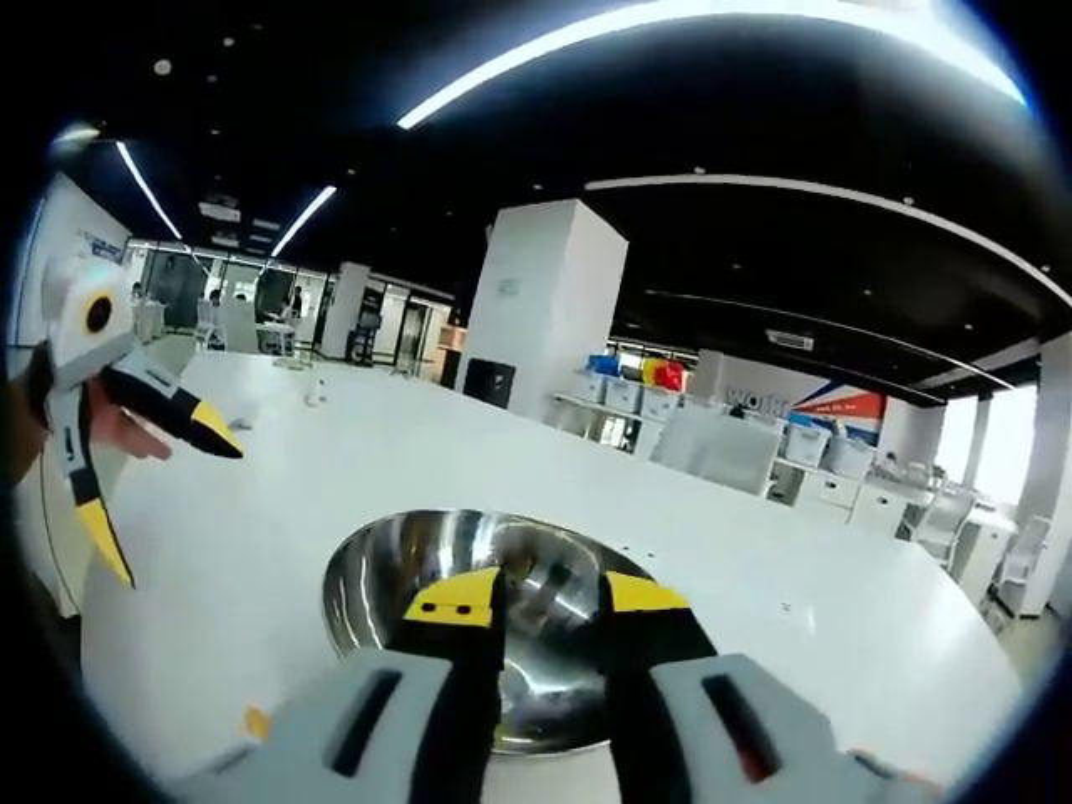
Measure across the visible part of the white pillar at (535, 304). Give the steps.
Physical span ~ 137.4 cm
Edges: (476, 290), (611, 323)
Apparent span = sqrt((611 - 476)**2 + (323 - 290)**2) = 139 px
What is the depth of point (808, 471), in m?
1.69
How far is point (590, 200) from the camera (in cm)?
295.5
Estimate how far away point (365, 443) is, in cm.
61.0
